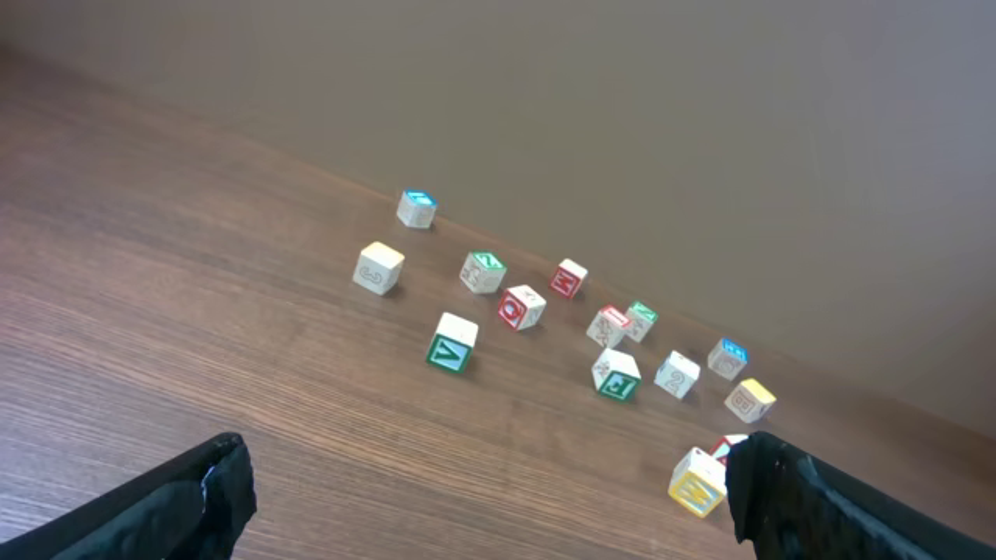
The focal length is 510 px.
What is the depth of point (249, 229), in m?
0.442
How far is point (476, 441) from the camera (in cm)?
34.1
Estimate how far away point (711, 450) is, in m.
0.430
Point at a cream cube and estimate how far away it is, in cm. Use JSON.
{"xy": [378, 266], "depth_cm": 42.4}
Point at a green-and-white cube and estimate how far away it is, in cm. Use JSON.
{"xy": [613, 371], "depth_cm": 43.4}
